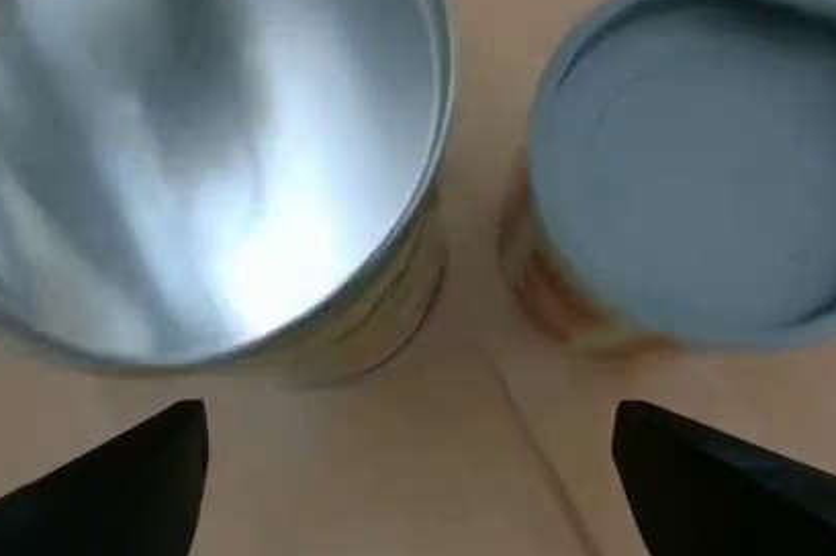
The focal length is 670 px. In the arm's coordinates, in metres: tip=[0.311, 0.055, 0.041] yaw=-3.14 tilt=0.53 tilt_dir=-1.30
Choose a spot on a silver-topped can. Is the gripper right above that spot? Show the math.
Silver-topped can: pixel (164, 152)
Where the gripper would land: (434, 419)
Error right in the picture ≈ -0.026 m
Error up in the picture ≈ 0.030 m
Picture right, in the arm's axes = (cos(yaw), sin(yaw)) = (cos(-3.14), sin(-3.14)) = (-1.000, -0.002)
Picture up, in the arm's axes = (-sin(yaw), cos(yaw)) = (0.002, -1.000)
Move = error right × picture right + error up × picture up = -0.026 × (-1.000, -0.002) + 0.030 × (0.002, -1.000) = (0.026, -0.030) m
New position = tip + move = (0.311, 0.055) + (0.026, -0.030) = (0.337, 0.025) m
Distance to move = √(0.026² + (-0.030)²) = 0.040 m
Lined up (within 0.02 m)? 0.040 ≥ 0.02, so no
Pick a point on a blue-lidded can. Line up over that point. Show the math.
Blue-lidded can: pixel (736, 144)
Where the gripper would land: (434, 419)
Error right in the picture ≈ 0.053 m
Error up in the picture ≈ 0.046 m
Picture right, in the arm's axes = (cos(yaw), sin(yaw)) = (cos(-3.14), sin(-3.14)) = (-1.000, -0.002)
Picture up, in the arm's axes = (-sin(yaw), cos(yaw)) = (0.002, -1.000)
Move = error right × picture right + error up × picture up = 0.053 × (-1.000, -0.002) + 0.046 × (0.002, -1.000) = (-0.053, -0.046) m
New position = tip + move = (0.311, 0.055) + (-0.053, -0.046) = (0.258, 0.009) m
Distance to move = √((-0.053)² + (-0.046)²) = 0.070 m
Lined up already (within 0.02 m)? 0.070 ≥ 0.02, so no
